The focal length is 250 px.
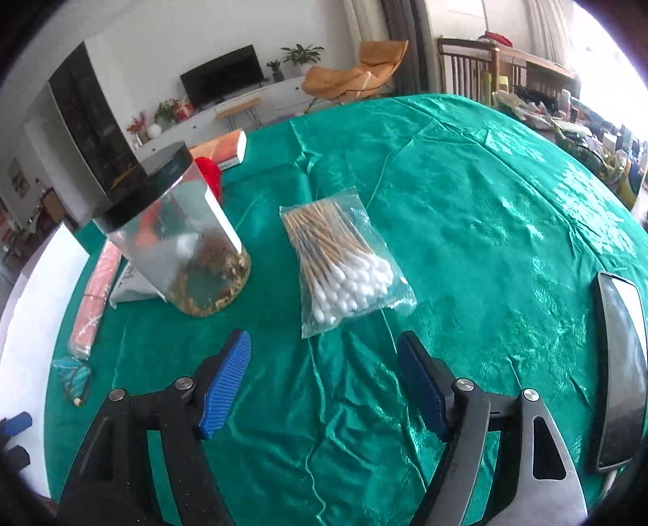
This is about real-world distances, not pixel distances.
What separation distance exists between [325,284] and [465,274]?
3.81 inches

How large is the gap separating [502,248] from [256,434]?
0.211 meters

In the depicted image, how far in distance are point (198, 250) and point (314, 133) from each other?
0.311m

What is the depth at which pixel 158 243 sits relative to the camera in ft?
0.417

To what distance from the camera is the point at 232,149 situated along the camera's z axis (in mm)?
358

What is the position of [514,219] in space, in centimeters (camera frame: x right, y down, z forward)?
(16.9, -4.2, 16.6)

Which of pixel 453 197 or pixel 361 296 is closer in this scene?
pixel 361 296

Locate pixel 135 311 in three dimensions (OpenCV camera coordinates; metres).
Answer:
(-0.193, 0.045, 0.205)

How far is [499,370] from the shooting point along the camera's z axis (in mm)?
105

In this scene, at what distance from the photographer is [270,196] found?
26.5 centimetres

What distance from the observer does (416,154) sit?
26.2 centimetres

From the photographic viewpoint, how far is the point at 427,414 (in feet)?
0.233

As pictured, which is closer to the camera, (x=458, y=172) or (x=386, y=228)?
(x=386, y=228)

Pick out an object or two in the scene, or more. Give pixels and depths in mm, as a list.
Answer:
- black lid (150, 187): 106 mm

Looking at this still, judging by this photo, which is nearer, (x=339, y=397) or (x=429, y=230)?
(x=339, y=397)

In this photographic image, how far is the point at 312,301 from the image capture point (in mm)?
143

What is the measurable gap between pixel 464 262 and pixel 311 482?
169 mm

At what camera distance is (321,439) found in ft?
0.354
